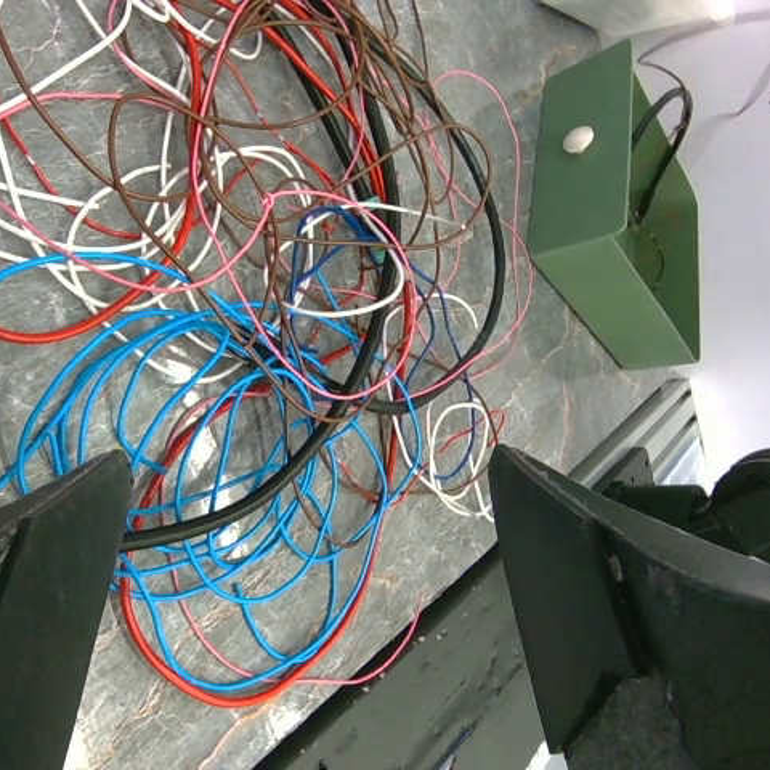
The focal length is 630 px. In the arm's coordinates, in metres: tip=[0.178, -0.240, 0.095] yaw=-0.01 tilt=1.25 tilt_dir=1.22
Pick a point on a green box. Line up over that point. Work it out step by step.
Green box: pixel (629, 279)
Going straight down, the gripper lands at: (129, 485)
Gap right in the image ≈ 0.340 m
Gap up in the image ≈ 0.153 m
Image right, in the arm's axes = (cos(yaw), sin(yaw)) = (cos(-0.01), sin(-0.01)) = (1.000, -0.010)
Image up, in the arm's axes = (-sin(yaw), cos(yaw)) = (0.010, 1.000)
Move = gap right × image right + gap up × image up = 0.340 × (1.000, -0.010) + 0.153 × (0.010, 1.000) = (0.342, 0.150) m
Goal = tip + move = (0.178, -0.240) + (0.342, 0.150) = (0.520, -0.090) m
Length of the move = √(0.342² + 0.150²) = 0.373 m
Lined up before moving (within 0.02 m)? 0.373 ≥ 0.02, so no
